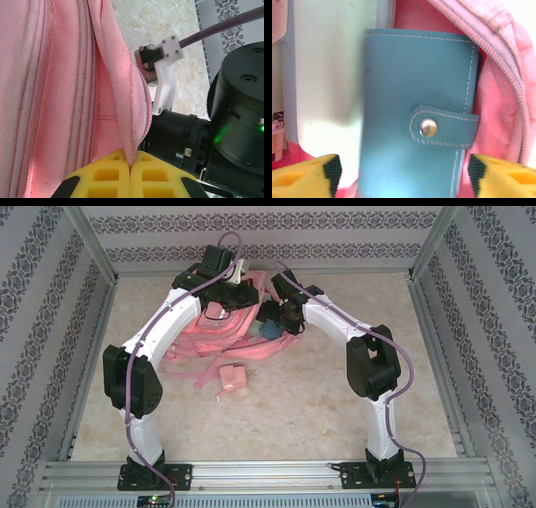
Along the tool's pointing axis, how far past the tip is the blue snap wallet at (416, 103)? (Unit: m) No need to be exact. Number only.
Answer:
0.02
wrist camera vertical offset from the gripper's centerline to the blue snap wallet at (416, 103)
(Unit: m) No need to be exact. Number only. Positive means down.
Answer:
-0.03
